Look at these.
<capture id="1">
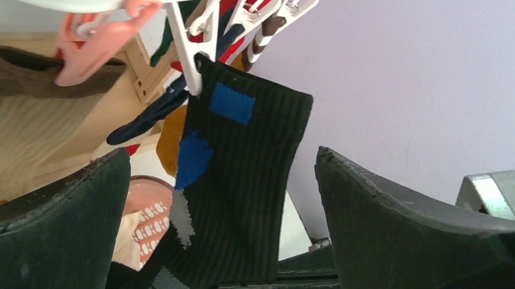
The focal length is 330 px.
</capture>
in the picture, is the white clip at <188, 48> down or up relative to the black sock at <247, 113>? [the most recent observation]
Up.
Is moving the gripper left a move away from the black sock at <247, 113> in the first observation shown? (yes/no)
Yes.
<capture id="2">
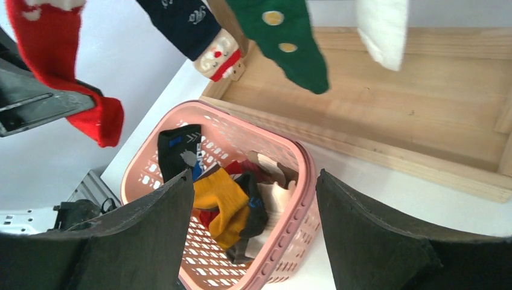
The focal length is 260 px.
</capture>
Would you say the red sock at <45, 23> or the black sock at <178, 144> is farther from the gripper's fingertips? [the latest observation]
The black sock.
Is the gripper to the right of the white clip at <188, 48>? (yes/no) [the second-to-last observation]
Yes.
